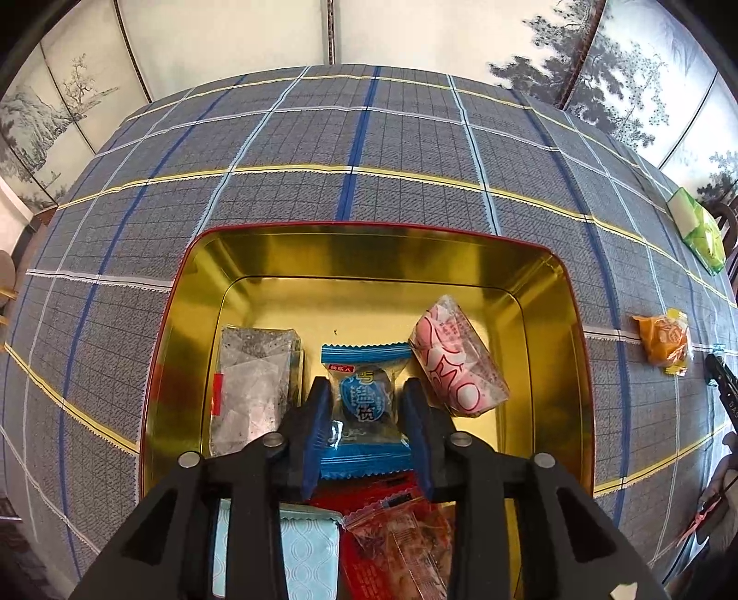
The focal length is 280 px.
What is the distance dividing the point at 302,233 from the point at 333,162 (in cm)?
11.8

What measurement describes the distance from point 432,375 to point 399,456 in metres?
0.038

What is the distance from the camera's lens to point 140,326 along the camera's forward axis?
5.65 inches

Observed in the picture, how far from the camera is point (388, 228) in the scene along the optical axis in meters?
0.113

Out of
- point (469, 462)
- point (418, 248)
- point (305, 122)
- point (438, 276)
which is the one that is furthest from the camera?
point (305, 122)

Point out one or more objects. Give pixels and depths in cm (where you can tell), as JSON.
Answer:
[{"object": "orange snack", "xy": [664, 341]}, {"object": "pale blue packet", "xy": [304, 549], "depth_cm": 7.9}, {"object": "blue snack packet", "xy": [364, 415], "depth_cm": 11.1}, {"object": "grey packet", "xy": [251, 383], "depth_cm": 10.7}, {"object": "open gold tin", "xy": [544, 286], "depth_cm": 12.2}, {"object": "red packet", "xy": [396, 544], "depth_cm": 8.3}]

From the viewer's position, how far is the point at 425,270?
0.143 m

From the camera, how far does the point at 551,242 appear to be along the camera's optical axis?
0.177 meters

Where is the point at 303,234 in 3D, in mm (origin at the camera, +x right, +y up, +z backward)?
(-27, 34, -117)

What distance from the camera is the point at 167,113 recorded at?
0.267 meters

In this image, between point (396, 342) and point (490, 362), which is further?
point (396, 342)

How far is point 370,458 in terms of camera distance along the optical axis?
108 millimetres

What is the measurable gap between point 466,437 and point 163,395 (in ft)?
0.369

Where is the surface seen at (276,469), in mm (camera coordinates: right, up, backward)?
(-24, -41, -65)

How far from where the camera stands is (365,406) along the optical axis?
0.111 m

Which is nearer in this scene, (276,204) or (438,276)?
(438,276)

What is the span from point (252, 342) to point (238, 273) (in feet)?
0.159

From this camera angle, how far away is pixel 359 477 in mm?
107
